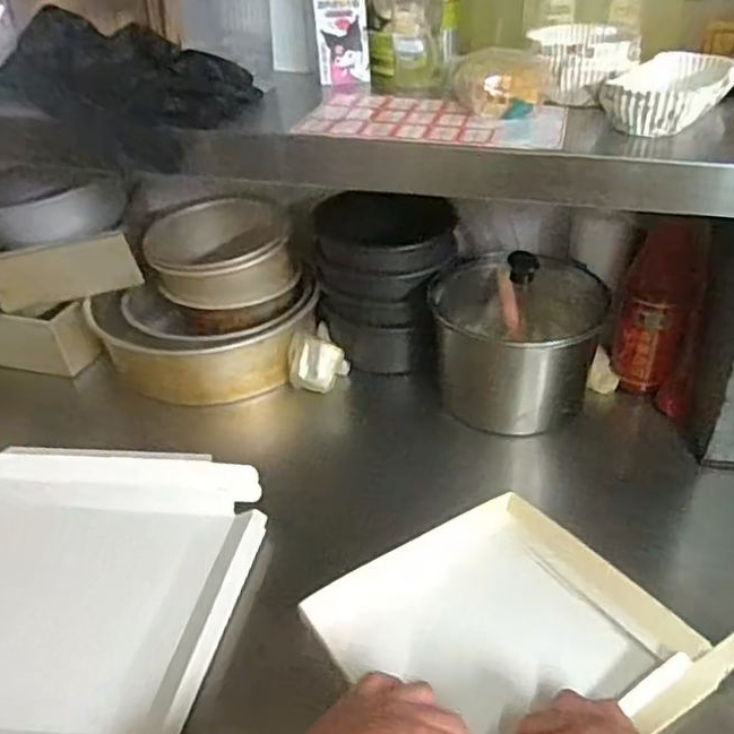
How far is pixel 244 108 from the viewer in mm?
643

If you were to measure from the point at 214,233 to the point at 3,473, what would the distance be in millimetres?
356

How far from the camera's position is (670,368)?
763mm

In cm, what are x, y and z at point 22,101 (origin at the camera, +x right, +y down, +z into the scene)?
(-28.0, -21.6, 66.8)

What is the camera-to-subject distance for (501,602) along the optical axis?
0.572 meters

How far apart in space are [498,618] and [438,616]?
0.050m

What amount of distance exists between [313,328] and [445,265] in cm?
17.6

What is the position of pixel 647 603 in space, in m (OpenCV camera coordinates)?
(0.226, 0.190, 0.530)

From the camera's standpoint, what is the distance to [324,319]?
866 mm

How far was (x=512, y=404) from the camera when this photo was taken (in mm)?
764

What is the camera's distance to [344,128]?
578 mm

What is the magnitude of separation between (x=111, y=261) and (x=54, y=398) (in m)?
0.172

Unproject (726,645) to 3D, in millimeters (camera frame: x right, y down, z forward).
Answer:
(271, 209, 485)

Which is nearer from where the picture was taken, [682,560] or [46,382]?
[682,560]

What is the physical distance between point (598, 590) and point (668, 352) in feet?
1.057

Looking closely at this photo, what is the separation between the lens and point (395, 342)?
86.4 centimetres

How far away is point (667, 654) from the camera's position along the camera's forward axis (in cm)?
49.8

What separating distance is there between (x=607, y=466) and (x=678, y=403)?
112 millimetres

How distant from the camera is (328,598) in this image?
566mm
